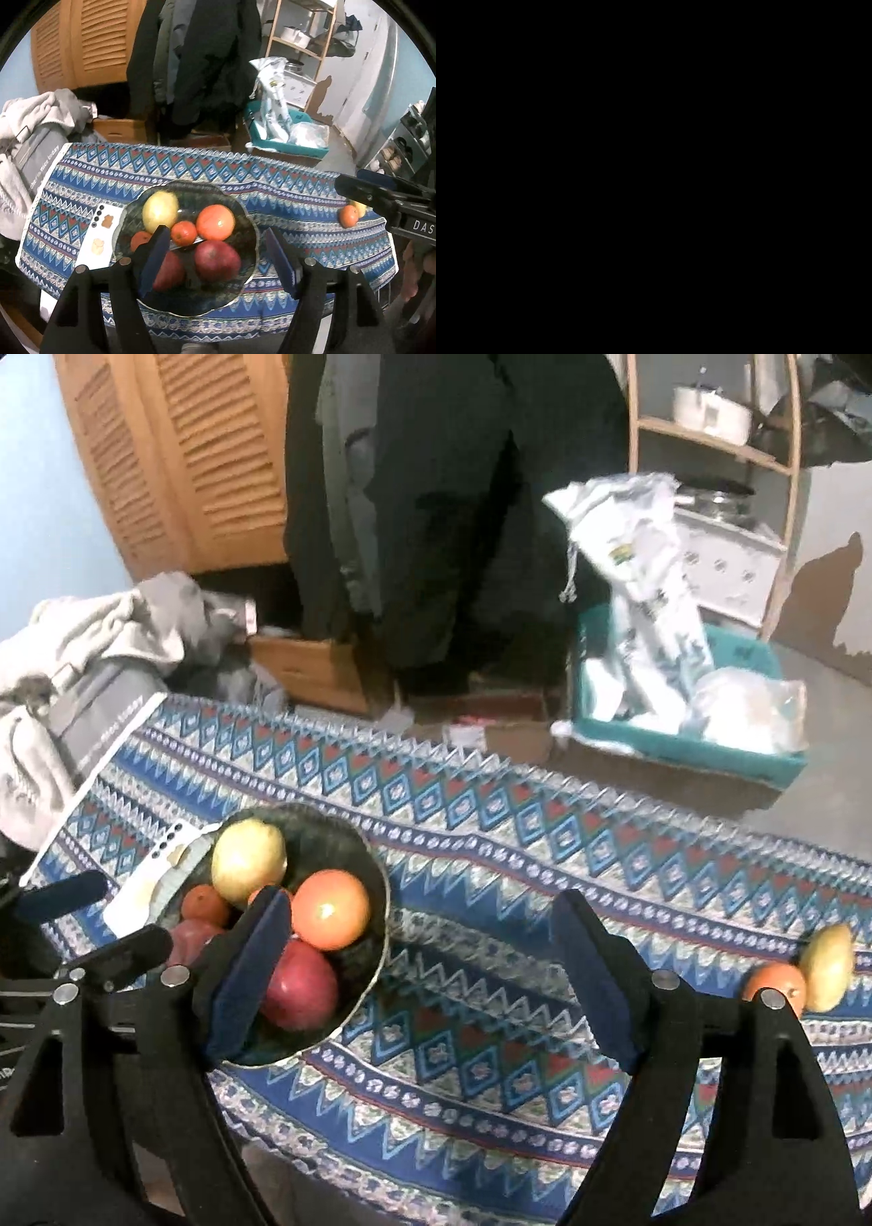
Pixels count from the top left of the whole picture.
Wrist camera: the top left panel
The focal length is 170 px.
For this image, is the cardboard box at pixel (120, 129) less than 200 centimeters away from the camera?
Yes.

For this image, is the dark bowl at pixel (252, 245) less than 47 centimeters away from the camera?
Yes.

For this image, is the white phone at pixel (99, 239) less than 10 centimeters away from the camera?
No.

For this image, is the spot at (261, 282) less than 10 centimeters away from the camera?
No.

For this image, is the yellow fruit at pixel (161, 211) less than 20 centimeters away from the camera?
No.

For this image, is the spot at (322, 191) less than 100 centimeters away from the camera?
Yes.

